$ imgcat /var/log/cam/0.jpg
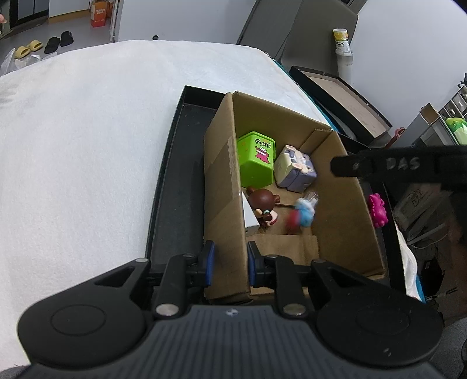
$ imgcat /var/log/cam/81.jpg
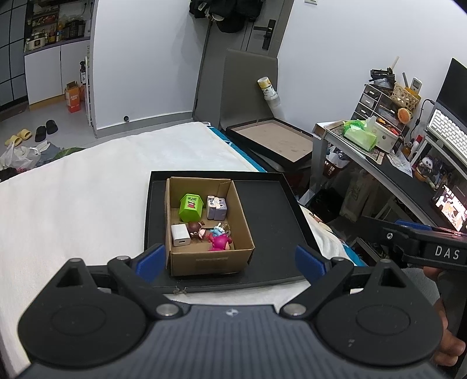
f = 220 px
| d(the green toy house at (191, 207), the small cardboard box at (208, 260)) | 0.15 m |
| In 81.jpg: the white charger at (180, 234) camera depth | 0.46 m |
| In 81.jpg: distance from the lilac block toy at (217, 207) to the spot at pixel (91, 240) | 0.32 m |
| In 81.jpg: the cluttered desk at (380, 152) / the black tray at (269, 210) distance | 0.43 m |
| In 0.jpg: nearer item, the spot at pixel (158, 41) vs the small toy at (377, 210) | The small toy at (377, 210) |
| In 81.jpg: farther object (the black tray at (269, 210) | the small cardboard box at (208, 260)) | The black tray |
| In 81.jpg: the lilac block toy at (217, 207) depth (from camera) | 0.52 m |
